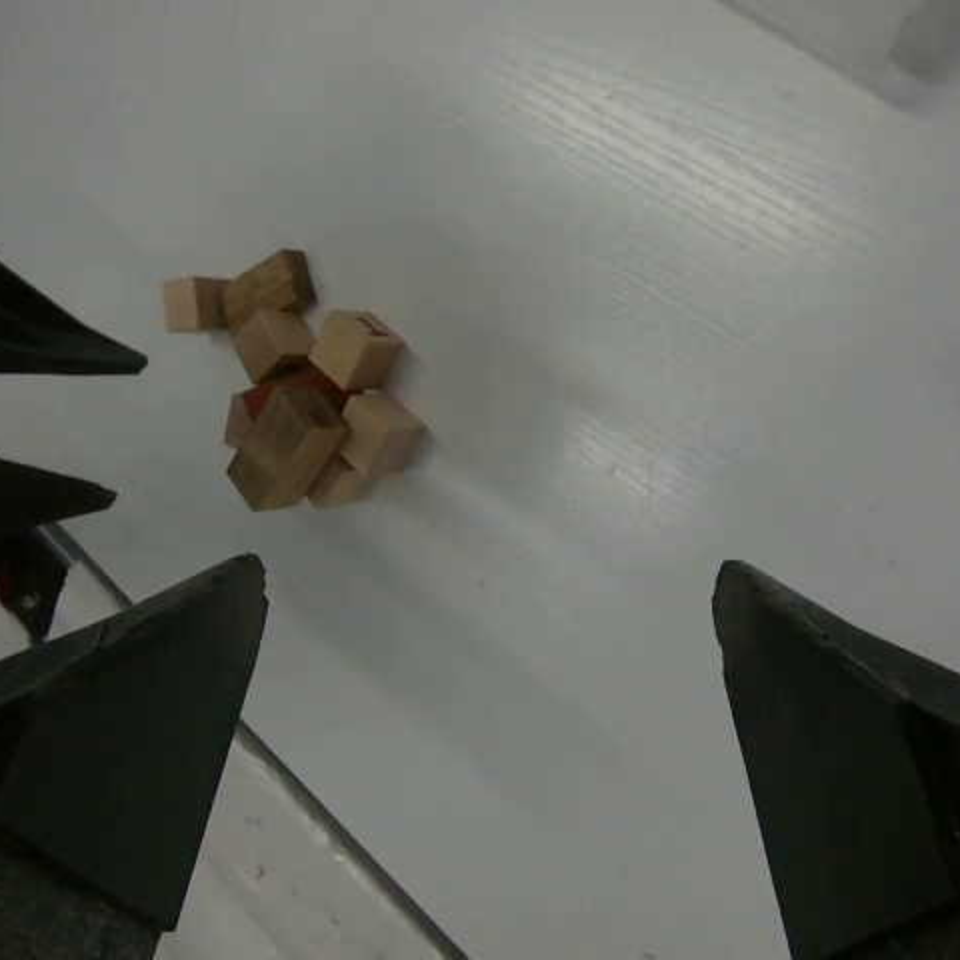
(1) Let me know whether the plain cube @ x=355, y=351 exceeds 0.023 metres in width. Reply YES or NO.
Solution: YES
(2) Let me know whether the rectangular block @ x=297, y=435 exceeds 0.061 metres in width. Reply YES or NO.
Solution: NO
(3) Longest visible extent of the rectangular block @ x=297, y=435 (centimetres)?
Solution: approx. 6.6 centimetres
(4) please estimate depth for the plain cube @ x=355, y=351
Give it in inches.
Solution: approx. 15.2 inches
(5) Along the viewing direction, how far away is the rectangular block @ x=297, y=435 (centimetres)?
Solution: approx. 37.1 centimetres
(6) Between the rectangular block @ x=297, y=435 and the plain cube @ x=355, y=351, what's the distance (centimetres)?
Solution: approx. 5.1 centimetres
